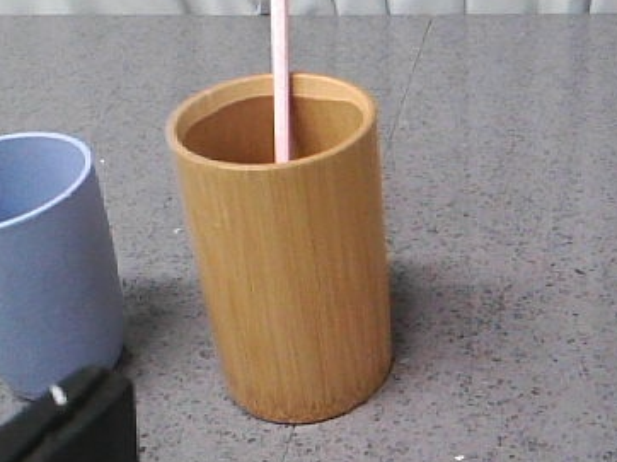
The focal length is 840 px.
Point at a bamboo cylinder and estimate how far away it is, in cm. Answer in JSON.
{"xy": [287, 236], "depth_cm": 30.6}
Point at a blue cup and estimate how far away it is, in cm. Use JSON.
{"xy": [38, 244], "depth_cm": 33.3}
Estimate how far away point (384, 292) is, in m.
0.36
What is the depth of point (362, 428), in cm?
35.8
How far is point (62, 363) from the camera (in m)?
0.37
